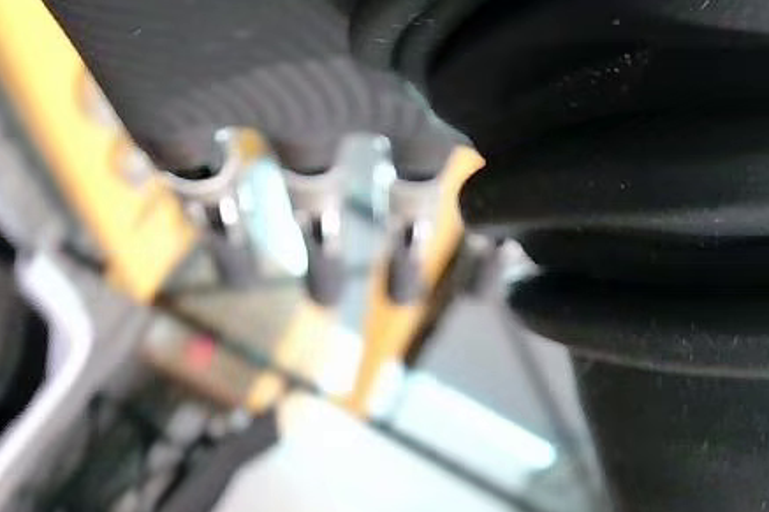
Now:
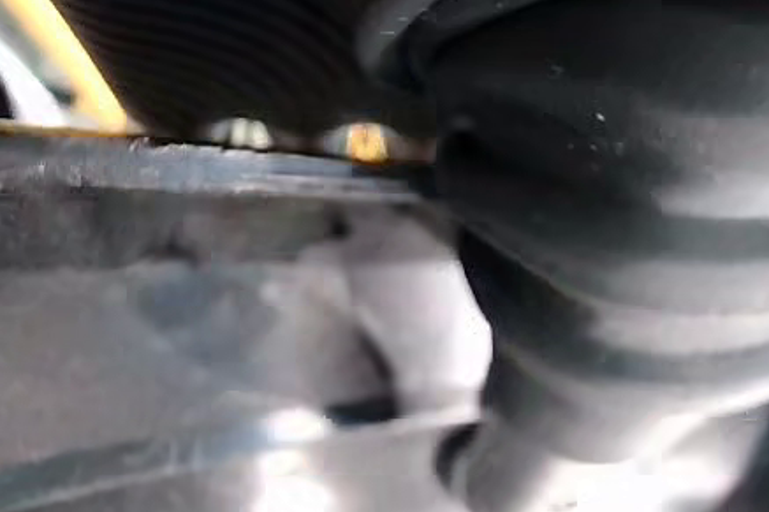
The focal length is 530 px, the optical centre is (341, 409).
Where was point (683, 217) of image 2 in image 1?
moved
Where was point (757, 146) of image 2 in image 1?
moved
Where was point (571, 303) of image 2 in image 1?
on the gripper
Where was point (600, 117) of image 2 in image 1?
on the gripper
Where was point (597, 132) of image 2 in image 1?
on the gripper
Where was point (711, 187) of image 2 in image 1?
moved
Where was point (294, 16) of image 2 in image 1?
moved
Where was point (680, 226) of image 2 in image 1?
moved
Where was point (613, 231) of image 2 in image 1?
on the gripper
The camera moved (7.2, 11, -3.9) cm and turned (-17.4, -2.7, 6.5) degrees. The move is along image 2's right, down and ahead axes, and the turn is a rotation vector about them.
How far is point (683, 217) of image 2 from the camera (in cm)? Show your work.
In image 1: it moved, so can't triangulate
Estimated depth ≈ 5.0 cm
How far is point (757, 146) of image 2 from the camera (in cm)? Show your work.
In image 1: it moved, so can't triangulate
Estimated depth ≈ 4.1 cm
